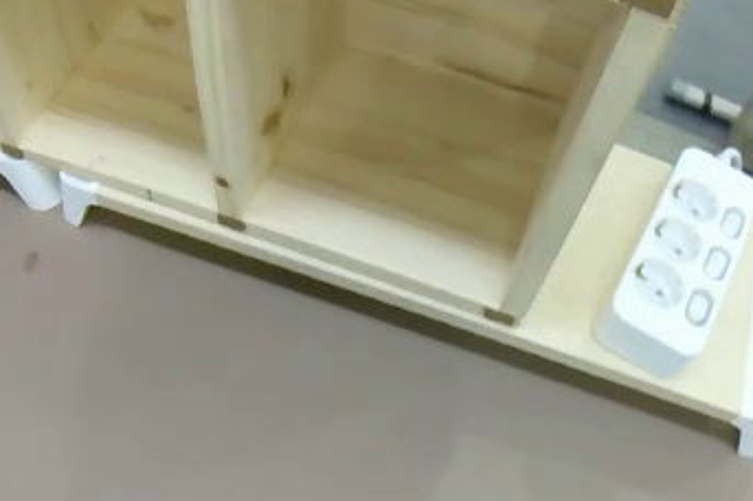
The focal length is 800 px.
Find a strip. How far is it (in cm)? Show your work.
Location: (675, 262)
Opposite edges: (640, 238), (730, 279)
Span in the image = sqrt((730 - 640)^2 + (279 - 238)^2) = 99 px
Real span: about 6.9 cm
Distance = focal length * real span / span in the image = 800 * 6.9 / 99 = 55.8 cm
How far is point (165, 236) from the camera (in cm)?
56.5
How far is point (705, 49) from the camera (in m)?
2.048
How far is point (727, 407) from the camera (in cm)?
53.4
